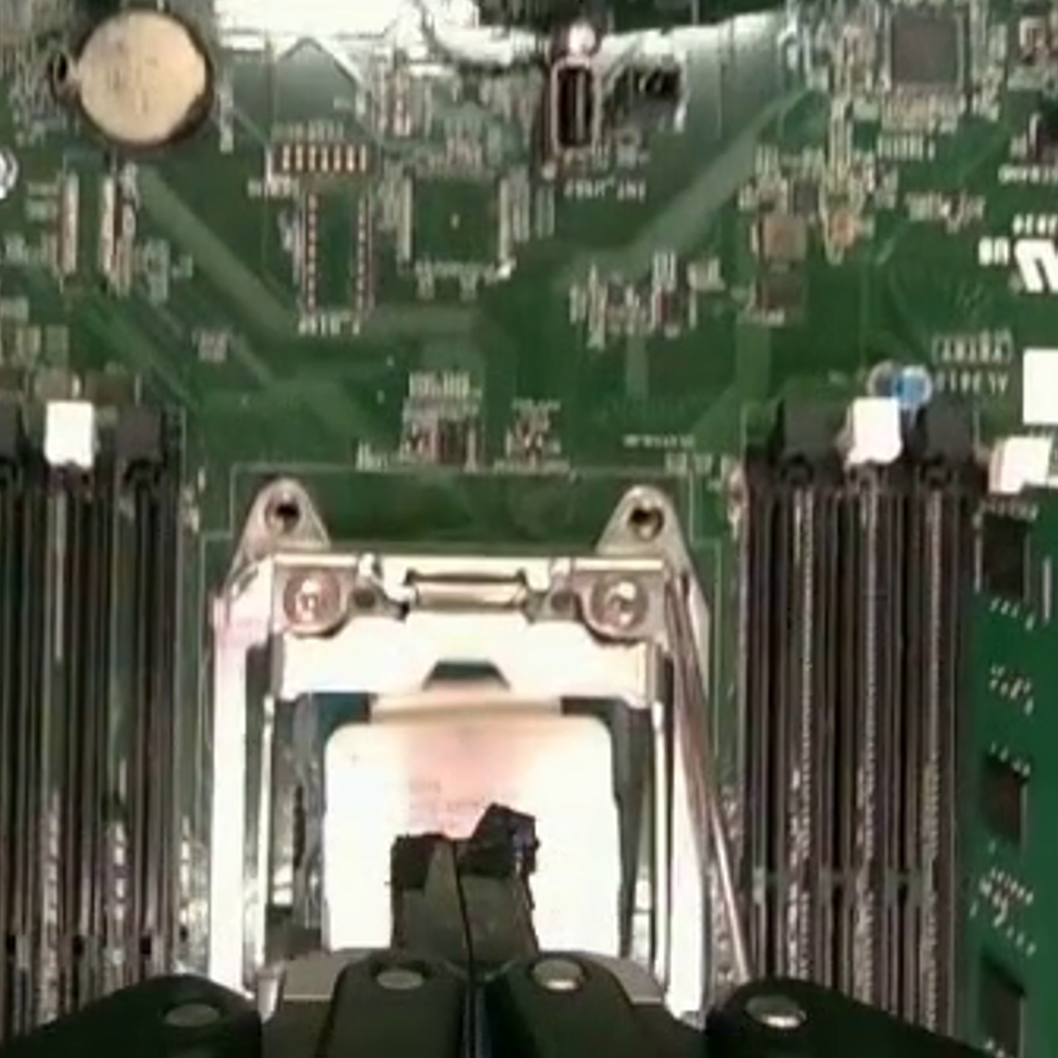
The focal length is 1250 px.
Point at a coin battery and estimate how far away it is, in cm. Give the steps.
Position in the image: (140, 80)
Endpoints: (93, 29), (191, 127)
Size in the image = √((191 − 93)² + (127 − 29)²) = 139 px
True size ≈ 2.1 cm
Distance from the camera = focal length × true size / size in the image = 1250 × 2.1 / 139 = 18.9 cm
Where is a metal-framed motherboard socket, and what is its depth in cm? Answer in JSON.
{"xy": [464, 596], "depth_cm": 18.9}
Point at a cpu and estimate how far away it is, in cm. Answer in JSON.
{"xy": [464, 769], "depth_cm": 18.5}
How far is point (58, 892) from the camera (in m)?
0.191
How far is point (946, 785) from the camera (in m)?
0.190
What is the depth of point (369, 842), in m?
0.183
